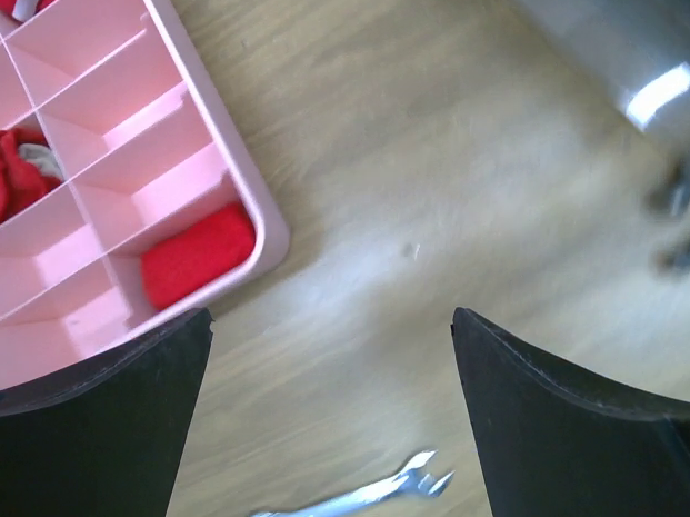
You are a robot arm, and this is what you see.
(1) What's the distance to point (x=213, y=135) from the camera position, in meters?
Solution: about 0.266 m
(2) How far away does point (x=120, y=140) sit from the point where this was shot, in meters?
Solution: about 0.371 m
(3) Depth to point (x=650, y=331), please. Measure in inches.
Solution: about 11.6 in
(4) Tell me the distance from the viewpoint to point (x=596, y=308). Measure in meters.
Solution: about 0.301 m
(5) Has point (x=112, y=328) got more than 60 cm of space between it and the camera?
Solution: nope
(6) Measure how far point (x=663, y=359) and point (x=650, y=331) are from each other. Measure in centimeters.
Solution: about 2.1 cm
